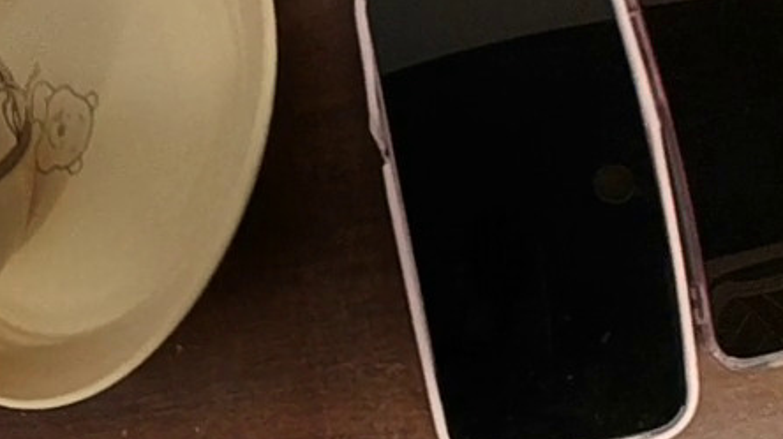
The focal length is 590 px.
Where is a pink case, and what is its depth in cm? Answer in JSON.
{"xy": [531, 201], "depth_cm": 15.6}
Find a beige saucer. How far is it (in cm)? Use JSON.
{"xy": [108, 120], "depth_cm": 17.8}
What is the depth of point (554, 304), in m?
0.16
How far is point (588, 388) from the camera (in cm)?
15.7
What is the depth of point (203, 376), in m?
0.18
